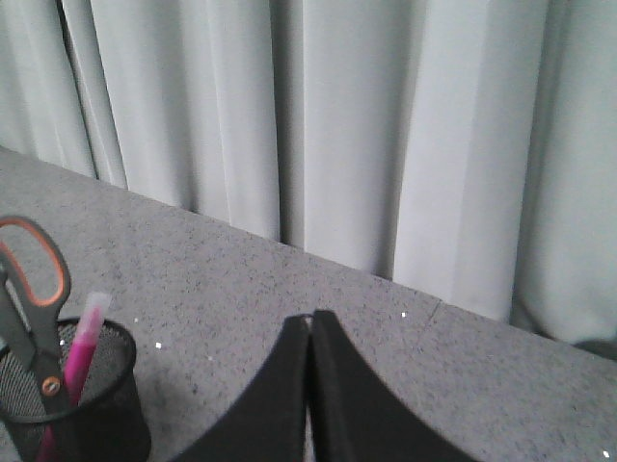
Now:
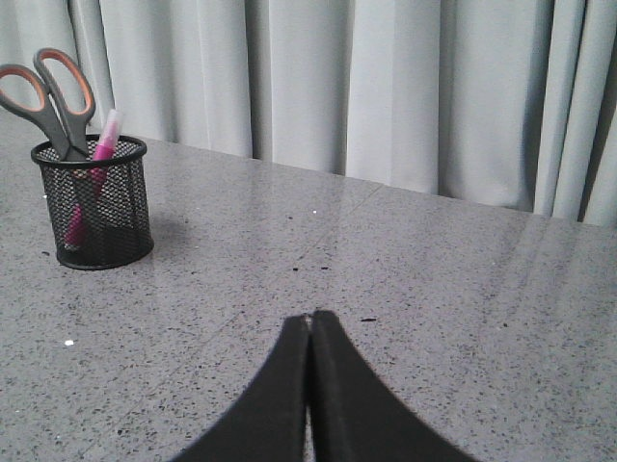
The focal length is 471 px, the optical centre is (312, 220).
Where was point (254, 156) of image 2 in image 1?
[281, 239]
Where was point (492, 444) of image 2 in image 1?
out of view
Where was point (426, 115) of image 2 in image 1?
[503, 232]
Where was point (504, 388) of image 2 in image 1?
out of view
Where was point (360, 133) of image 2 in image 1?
[413, 236]
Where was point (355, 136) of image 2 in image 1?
[407, 238]
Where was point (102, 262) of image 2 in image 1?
out of view
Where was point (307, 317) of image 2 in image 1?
on the gripper
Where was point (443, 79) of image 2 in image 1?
[529, 186]
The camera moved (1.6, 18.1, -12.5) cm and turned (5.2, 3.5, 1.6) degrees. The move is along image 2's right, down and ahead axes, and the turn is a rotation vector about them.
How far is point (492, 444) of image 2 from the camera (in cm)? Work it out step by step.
Match in image 1: out of view, so can't triangulate
Estimated depth ~ 25.7 cm
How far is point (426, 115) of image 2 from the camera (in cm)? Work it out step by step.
Match in image 1: (503, 232)
Lens distortion: small
With the camera's turn undone = (503, 232) rotated by (-5.2, -3.5, -1.6) degrees = (472, 269)
Parallax in y = 269 - 115 = 154 px
Pixels from centre = 269 - 220 = 49 px
Depth = (focal length * move down - pixels from centre * move ahead) / parallax = (471 * 18.1 - 49 * (-12.5)) / 154 = (8525.1 - (-612.5)) / 154 = 9137.6 / 154 = 59.3 cm
